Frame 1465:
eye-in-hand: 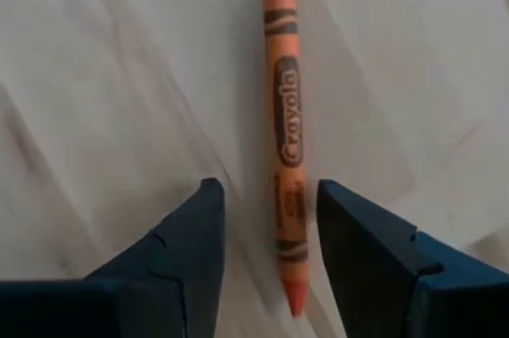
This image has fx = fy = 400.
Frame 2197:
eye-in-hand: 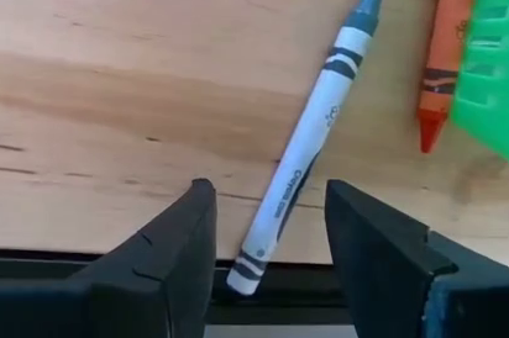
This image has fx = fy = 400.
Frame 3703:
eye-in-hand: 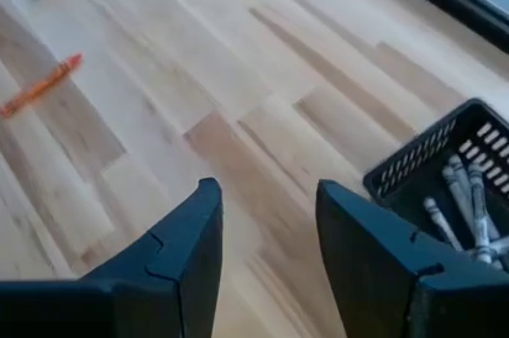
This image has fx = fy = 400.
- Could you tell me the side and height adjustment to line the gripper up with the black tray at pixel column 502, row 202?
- right 19 centimetres, then down 10 centimetres
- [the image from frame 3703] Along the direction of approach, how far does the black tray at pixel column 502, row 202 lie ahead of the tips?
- 17 centimetres
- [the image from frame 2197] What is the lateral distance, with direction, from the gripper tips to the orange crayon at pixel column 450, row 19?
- right 5 centimetres
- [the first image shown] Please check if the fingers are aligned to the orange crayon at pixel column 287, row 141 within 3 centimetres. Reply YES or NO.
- YES
